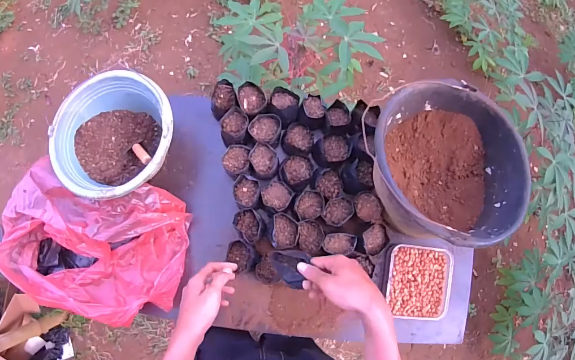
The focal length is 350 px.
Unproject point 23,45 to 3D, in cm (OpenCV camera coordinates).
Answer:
(-159.8, -92.8, 160.4)

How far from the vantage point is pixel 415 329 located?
0.680 metres

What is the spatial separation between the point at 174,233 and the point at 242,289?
181 mm

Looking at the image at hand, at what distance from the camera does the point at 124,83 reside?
0.607 m

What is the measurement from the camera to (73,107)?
59.8 cm

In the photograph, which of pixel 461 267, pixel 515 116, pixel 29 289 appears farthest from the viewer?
pixel 515 116

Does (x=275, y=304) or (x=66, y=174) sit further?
(x=275, y=304)

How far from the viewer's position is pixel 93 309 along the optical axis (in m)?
0.542

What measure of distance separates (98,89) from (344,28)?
76.6 centimetres

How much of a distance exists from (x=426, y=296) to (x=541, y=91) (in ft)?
5.783

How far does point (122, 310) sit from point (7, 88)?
1.834m

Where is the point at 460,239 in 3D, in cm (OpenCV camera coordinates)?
(28.1, 8.4, 50.3)

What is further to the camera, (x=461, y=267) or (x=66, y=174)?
(x=461, y=267)

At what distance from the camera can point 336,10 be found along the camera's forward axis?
1.178 meters

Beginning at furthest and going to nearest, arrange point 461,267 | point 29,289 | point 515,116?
point 515,116
point 461,267
point 29,289

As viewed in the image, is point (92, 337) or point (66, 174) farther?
point (92, 337)

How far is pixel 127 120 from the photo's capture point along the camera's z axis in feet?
2.307

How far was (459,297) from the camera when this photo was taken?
0.715m

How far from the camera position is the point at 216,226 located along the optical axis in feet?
2.431

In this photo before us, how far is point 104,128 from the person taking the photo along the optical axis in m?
0.672

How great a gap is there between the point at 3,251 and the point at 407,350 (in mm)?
1574

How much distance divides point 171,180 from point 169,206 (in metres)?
0.102

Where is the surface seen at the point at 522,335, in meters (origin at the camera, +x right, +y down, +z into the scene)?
(1.294, 0.747, 1.396)
